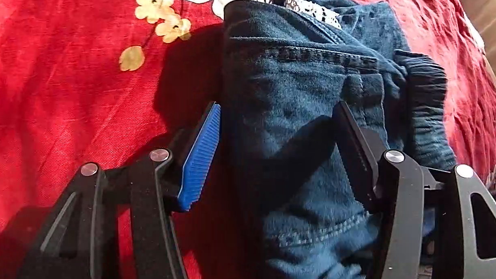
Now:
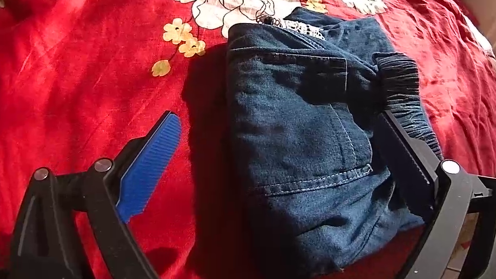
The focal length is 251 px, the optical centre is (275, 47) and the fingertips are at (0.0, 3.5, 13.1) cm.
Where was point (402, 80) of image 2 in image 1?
[431, 90]
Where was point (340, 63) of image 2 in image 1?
[371, 64]
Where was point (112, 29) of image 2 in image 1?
[71, 0]
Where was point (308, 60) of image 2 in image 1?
[337, 57]
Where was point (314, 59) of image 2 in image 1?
[344, 57]
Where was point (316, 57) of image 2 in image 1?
[346, 55]
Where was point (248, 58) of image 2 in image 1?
[256, 54]
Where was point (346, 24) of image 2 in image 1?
[361, 10]
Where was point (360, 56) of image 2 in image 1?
[378, 51]
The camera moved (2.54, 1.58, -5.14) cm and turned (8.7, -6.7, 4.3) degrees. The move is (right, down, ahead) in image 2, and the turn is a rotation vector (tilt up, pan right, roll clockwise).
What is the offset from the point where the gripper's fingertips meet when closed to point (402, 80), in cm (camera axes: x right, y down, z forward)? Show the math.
Match in image 1: (431, 90)
Lens distortion: too large to triangulate
Depth ≈ 17.1 cm
Right of the camera ≈ 9.7 cm
Down from the camera ≈ 2.5 cm
Offset = (right, down, depth) − fingertips = (9.7, 2.5, 17.1) − (0.0, 3.5, 13.1) = (9.7, -1.0, 4.0) cm
Between the fingers? no
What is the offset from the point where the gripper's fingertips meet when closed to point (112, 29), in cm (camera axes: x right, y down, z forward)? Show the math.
Match in image 1: (71, 0)
Lens distortion: too large to triangulate
Depth ≈ 20.1 cm
Right of the camera ≈ -15.4 cm
Down from the camera ≈ -1.7 cm
Offset = (right, down, depth) − fingertips = (-15.4, -1.7, 20.1) − (0.0, 3.5, 13.1) = (-15.4, -5.2, 7.0) cm
Between the fingers? no
